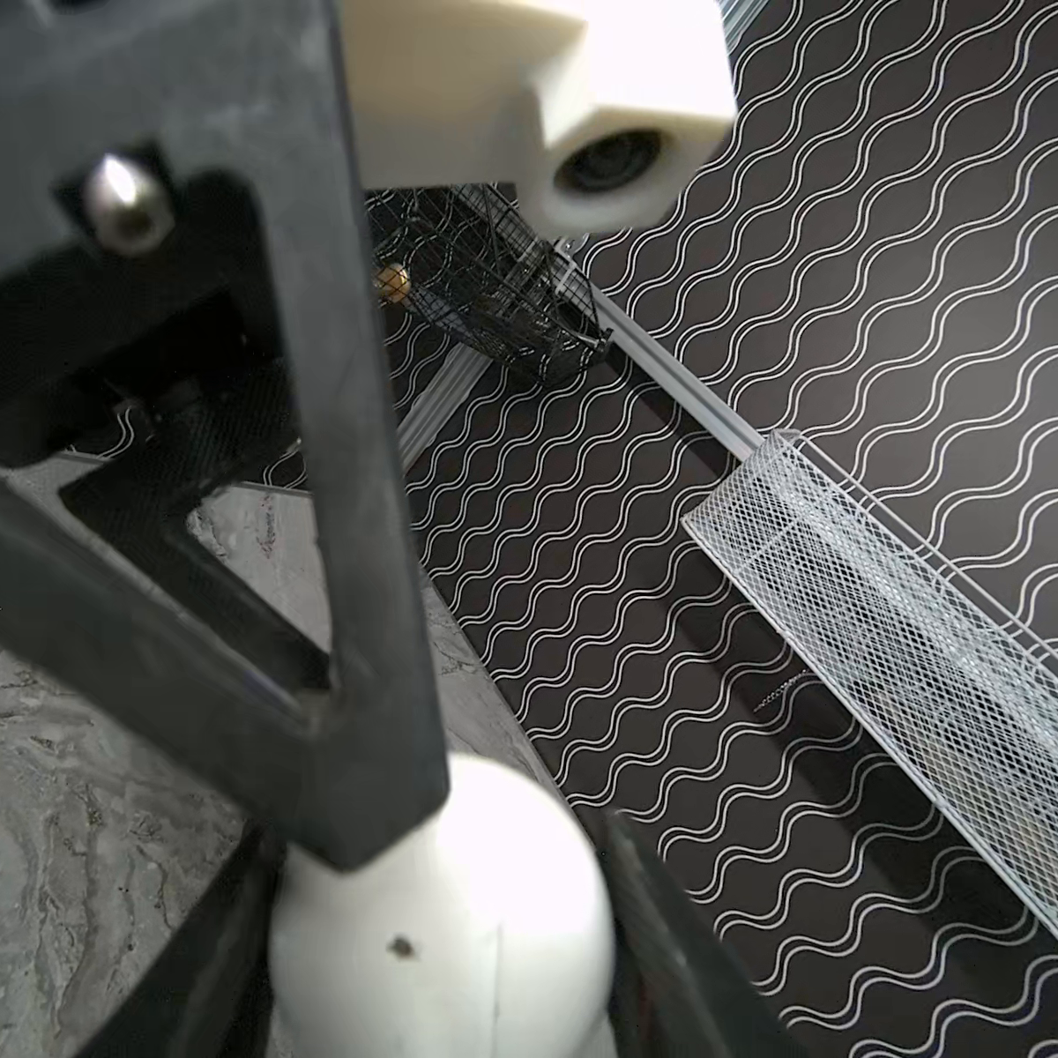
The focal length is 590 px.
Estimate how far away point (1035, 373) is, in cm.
51.6
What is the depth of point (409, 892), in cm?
7.5
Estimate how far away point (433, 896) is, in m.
0.07
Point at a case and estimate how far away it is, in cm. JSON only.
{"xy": [477, 916], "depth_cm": 7.4}
